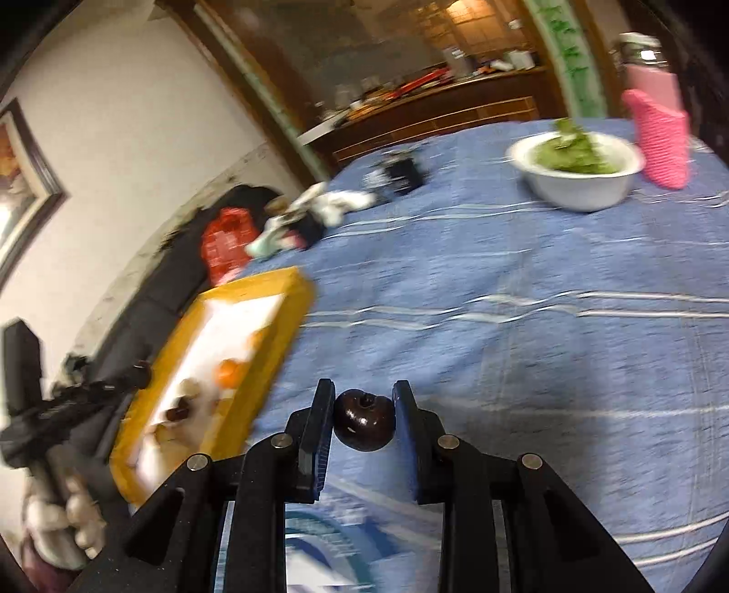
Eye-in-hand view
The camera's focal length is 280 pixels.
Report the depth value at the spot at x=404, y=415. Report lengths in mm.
Roughly 93 mm from the viewpoint.
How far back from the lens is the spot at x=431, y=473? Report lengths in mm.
Approximately 66 mm.
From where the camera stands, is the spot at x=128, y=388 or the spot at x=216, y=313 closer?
The spot at x=128, y=388, by the look of it.
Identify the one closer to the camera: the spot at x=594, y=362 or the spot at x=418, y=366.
That would be the spot at x=594, y=362.
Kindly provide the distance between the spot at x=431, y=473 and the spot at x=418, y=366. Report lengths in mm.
That's roughly 127 mm.
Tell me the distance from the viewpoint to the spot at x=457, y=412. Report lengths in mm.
Depth: 156 mm.
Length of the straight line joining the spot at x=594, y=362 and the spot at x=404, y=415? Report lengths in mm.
~131 mm
